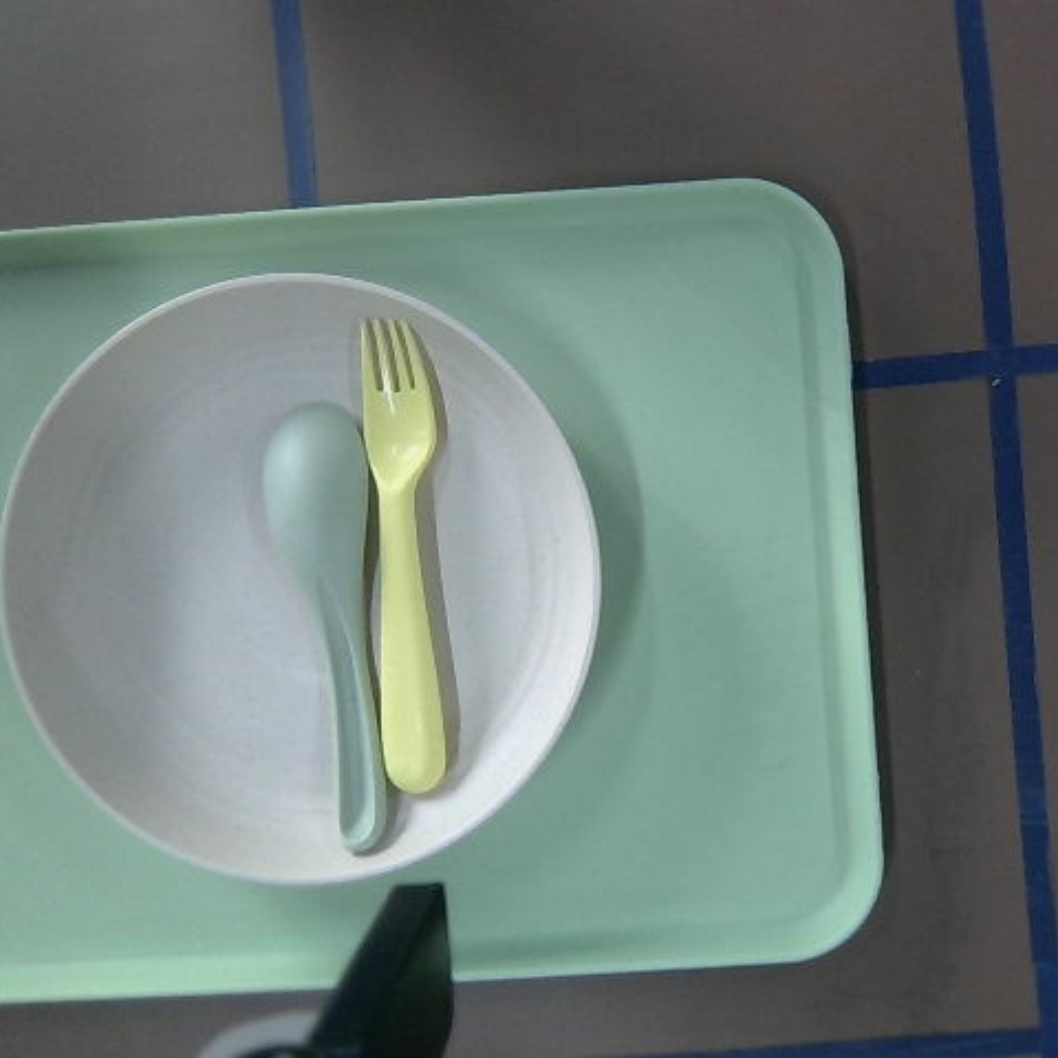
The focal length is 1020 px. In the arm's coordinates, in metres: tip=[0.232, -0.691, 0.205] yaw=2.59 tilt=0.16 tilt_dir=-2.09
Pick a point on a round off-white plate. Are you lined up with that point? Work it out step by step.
Round off-white plate: at (166, 649)
Where the gripper would land: (721, 731)
Offset right in the picture: about -0.192 m
Offset up in the picture: about 0.033 m
Picture right, in the arm's axes = (cos(yaw), sin(yaw)) = (cos(2.59), sin(2.59)) = (-0.852, 0.524)
Picture up, in the arm's axes = (-sin(yaw), cos(yaw)) = (-0.524, -0.852)
Move = offset right * picture right + offset up * picture up = -0.192 * (-0.852, 0.524) + 0.033 * (-0.524, -0.852) = (0.146, -0.129) m
Target = tip + move = (0.232, -0.691) + (0.146, -0.129) = (0.378, -0.820) m
Length of the move = sqrt(0.146^2 + (-0.129)^2) = 0.195 m
Lined up (within 0.02 m)? 0.195 >= 0.02, so no
